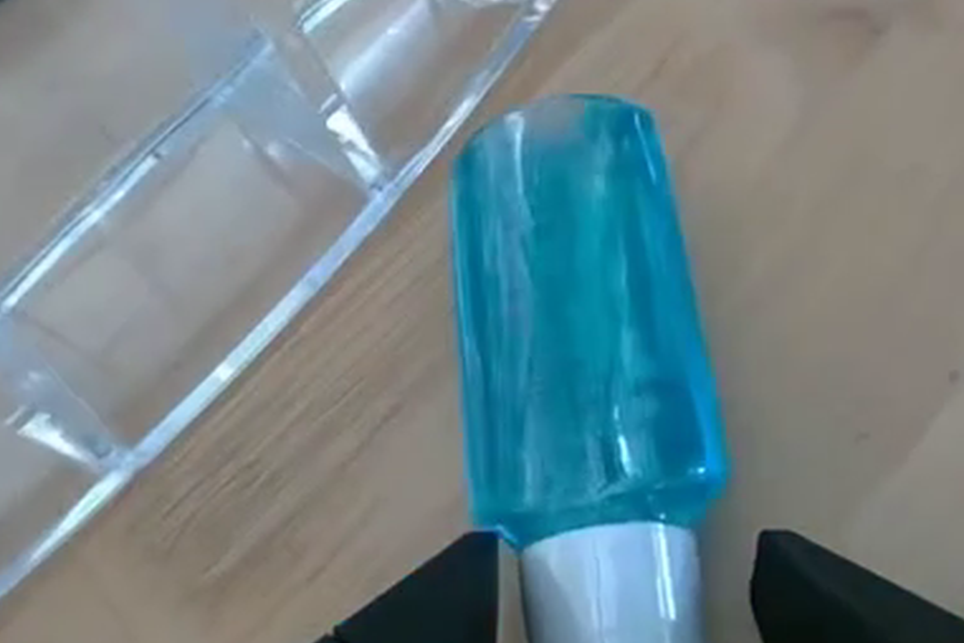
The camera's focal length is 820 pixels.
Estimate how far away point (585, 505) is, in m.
0.092
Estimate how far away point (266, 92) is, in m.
0.152
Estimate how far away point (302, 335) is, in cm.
13.1
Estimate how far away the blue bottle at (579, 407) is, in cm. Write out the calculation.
Real span: about 3.0 cm
Opposite edges: (466, 424), (714, 388)
Span in pixels = sqrt((714 - 466)^2 + (424 - 388)^2) = 251 px
Distance from the camera = focal length * real span / span in pixels = 820 * 3.0 / 251 = 9.8 cm
